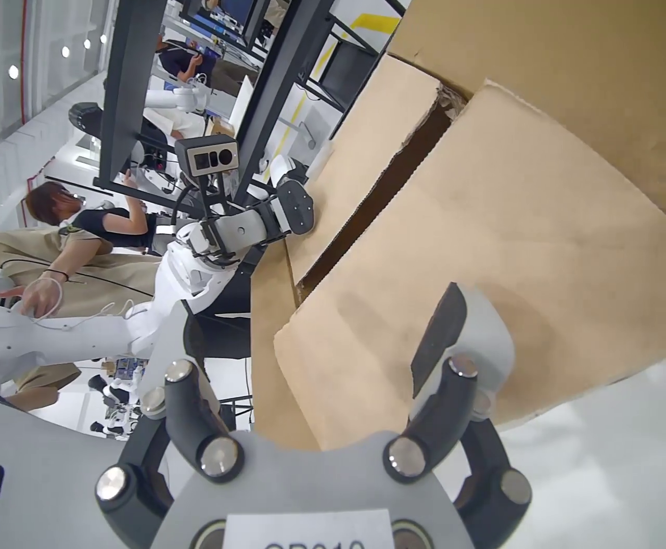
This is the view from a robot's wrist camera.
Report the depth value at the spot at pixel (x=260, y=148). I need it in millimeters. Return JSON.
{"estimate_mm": 641}
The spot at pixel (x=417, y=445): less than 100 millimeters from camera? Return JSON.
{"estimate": true}
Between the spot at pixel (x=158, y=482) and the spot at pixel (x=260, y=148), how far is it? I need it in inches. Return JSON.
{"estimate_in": 28}
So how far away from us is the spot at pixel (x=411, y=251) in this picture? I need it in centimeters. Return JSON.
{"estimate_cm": 16}
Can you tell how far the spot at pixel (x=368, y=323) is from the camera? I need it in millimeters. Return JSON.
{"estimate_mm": 181}
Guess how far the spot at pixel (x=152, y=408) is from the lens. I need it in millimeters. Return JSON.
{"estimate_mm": 74}
